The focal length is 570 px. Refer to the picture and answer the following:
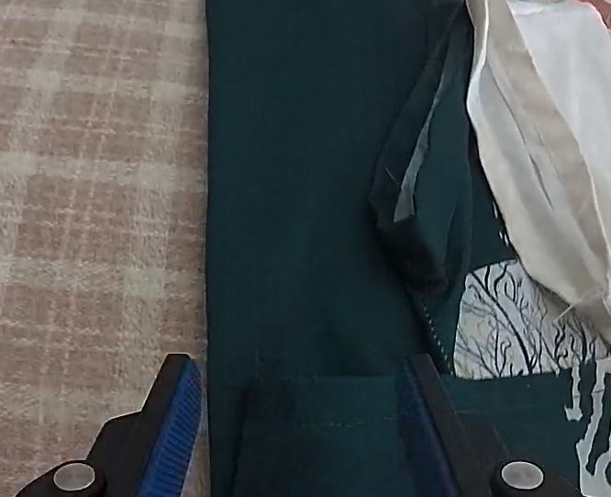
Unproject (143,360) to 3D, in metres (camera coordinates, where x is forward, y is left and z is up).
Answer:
(0.155, 0.046, -0.032)

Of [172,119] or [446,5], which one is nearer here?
[172,119]

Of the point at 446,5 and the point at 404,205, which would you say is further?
the point at 446,5

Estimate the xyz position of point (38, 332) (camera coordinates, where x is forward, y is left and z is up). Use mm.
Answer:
(148, 76, -24)

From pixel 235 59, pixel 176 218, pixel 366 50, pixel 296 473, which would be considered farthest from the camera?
pixel 366 50

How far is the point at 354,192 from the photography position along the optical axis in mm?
204

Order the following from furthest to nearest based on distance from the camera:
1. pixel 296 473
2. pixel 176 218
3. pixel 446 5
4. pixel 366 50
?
pixel 446 5 → pixel 366 50 → pixel 176 218 → pixel 296 473

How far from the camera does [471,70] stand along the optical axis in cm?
25.0

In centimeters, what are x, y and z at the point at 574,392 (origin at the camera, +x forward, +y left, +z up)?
(19.5, -10.3, -5.6)

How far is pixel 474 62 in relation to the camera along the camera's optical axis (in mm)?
251

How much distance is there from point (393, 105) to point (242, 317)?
122 mm

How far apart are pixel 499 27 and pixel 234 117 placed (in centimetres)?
16.0

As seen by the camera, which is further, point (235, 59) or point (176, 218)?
point (235, 59)

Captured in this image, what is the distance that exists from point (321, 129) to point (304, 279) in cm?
6.5

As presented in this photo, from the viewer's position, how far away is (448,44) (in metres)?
0.254

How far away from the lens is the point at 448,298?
7.35 inches

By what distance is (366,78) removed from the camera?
0.778ft

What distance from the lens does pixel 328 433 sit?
0.507 ft

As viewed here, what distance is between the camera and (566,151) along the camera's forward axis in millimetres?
252

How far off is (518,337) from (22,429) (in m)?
0.173

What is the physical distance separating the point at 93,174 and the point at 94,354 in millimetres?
62

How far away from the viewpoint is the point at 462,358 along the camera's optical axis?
0.189 meters

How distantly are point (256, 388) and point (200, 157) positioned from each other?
3.32 inches
